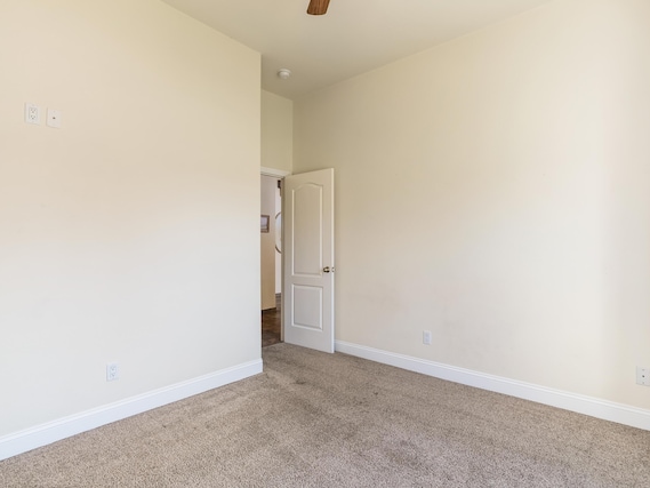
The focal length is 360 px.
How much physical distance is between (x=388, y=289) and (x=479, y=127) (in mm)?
1711

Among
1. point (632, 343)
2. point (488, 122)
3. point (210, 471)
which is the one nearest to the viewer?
point (210, 471)

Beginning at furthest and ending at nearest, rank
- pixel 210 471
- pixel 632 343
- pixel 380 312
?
1. pixel 380 312
2. pixel 632 343
3. pixel 210 471

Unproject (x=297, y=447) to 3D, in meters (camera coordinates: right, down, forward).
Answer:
(-0.16, 1.20, 2.13)

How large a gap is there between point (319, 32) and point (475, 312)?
271 centimetres

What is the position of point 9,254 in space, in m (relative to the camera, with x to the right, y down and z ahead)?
(-1.78, 0.06, 2.12)

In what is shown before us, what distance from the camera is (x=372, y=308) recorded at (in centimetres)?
376

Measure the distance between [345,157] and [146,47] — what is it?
6.74ft

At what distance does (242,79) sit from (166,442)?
9.60 feet

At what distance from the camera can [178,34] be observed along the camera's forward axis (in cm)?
286

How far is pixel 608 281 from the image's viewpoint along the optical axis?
240 centimetres

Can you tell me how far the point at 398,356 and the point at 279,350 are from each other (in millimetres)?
1383

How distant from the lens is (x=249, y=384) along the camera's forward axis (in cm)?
314

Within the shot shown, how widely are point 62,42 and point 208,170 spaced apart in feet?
3.88

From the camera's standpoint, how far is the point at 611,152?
2.38m

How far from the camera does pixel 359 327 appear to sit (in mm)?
3884

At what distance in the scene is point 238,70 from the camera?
3.28 metres

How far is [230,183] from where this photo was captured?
3220mm

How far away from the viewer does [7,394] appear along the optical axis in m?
2.12

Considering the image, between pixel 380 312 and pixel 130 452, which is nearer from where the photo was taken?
pixel 130 452

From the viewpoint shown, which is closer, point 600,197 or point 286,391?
point 600,197

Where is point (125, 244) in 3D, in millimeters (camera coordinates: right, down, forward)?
(-1385, 0, 2570)

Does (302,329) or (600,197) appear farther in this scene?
(302,329)
